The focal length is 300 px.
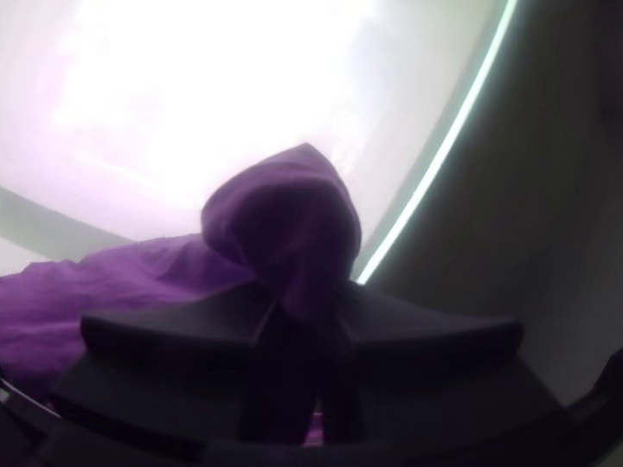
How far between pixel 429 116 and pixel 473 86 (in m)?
0.135

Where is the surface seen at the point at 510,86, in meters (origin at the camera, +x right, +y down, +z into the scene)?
(0.390, -0.269, 0.429)

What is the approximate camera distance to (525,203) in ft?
1.329

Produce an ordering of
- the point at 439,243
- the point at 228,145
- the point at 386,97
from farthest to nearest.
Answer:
the point at 439,243, the point at 386,97, the point at 228,145

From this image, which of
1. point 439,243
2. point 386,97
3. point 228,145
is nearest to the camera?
point 228,145

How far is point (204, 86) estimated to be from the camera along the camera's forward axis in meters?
0.322

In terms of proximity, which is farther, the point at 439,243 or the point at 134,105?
the point at 439,243

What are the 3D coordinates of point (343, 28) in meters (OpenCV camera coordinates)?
(0.047, -0.281, 0.339)

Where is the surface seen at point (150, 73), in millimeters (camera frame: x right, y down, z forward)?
(-199, -192, 286)

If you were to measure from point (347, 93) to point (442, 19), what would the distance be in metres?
0.235

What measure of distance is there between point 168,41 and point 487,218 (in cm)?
55.9

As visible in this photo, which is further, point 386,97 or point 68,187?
point 386,97

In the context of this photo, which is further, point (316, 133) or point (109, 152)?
point (316, 133)

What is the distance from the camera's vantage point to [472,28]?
0.398 metres

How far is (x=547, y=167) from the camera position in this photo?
37.4cm

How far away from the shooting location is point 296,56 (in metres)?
0.341

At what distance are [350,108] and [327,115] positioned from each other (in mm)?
38

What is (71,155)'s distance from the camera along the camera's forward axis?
11.54 inches

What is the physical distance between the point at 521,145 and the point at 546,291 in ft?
0.838

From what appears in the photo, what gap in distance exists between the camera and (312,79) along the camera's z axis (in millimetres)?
367

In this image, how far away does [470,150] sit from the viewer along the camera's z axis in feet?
1.614

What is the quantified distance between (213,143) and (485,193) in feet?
1.501

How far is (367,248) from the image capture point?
57.1 cm
